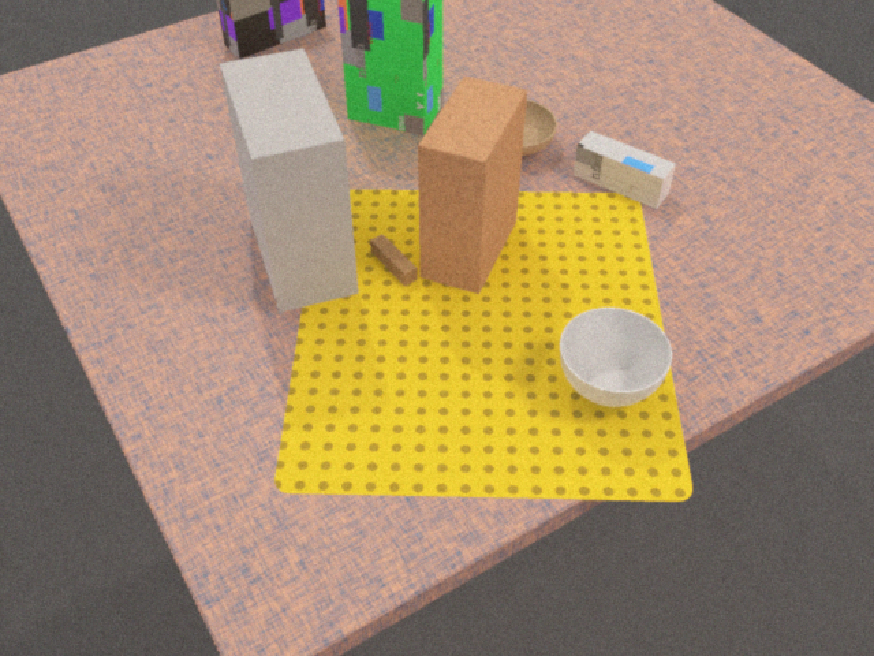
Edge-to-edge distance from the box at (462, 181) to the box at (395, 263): 0.4 centimetres
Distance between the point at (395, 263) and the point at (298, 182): 16.3 centimetres
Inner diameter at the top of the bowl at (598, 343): 9.5 centimetres
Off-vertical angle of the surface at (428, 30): 0 deg
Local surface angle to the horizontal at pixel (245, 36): 90 deg
